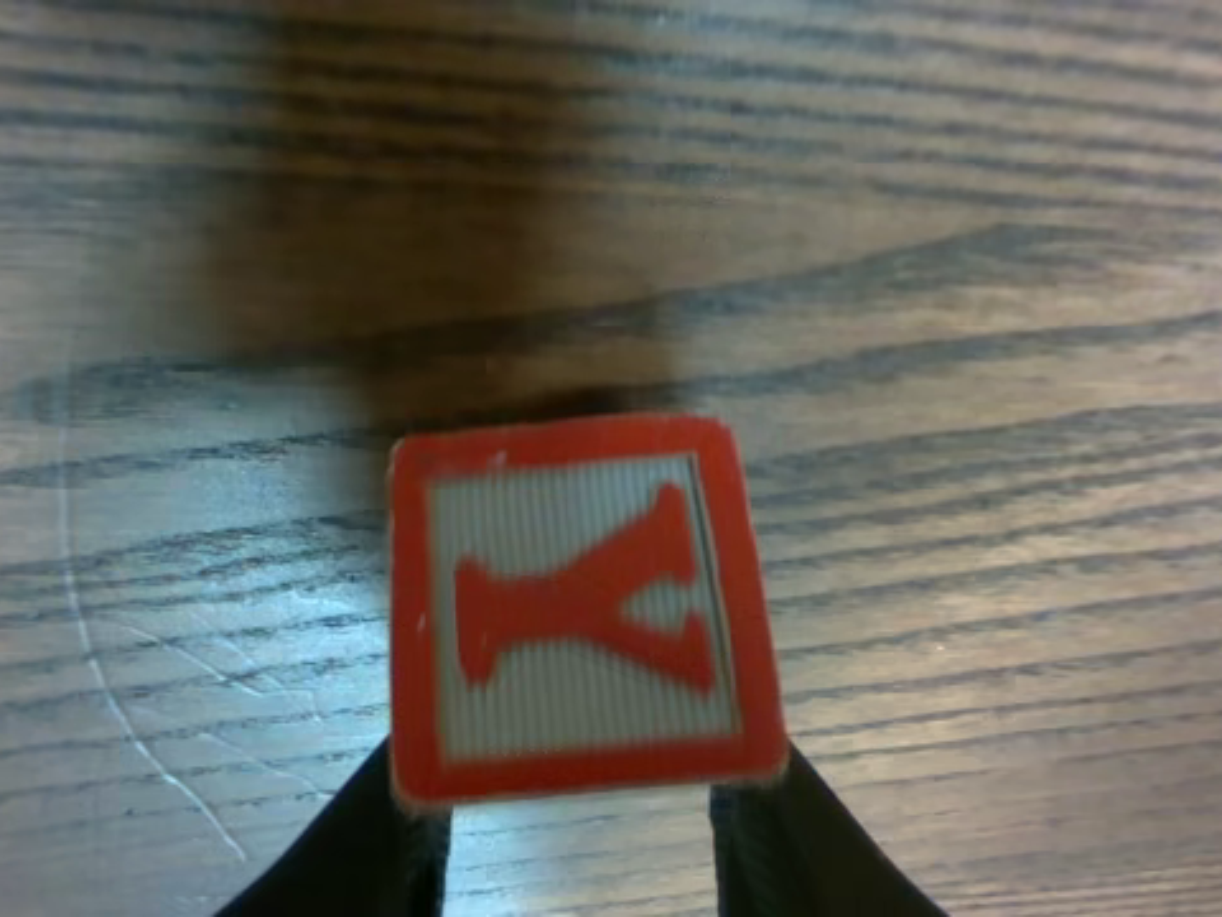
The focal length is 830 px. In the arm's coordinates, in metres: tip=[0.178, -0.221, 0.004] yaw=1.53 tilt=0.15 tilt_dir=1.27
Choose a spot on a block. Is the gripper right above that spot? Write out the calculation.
Block: pixel (581, 635)
Spot straight below the gripper: (546, 659)
Error right in the image ≈ 0.000 m
Error up in the image ≈ 0.031 m
Image right, in the arm's axes = (cos(yaw), sin(yaw)) = (cos(1.53), sin(1.53)) = (0.041, 0.999)
Image up, in the arm's axes = (-sin(yaw), cos(yaw)) = (-0.999, 0.041)
Move = error right * image right + error up * image up = 0.000 * (0.041, 0.999) + 0.031 * (-0.999, 0.041) = (-0.031, 0.001) m
Goal = tip + move = (0.178, -0.221) + (-0.031, 0.001) = (0.147, -0.220) m
Length of the move = sqrt((-0.031)^2 + 0.001^2) = 0.031 m
Lined up (within 0.02 m)? 0.031 >= 0.02, so no
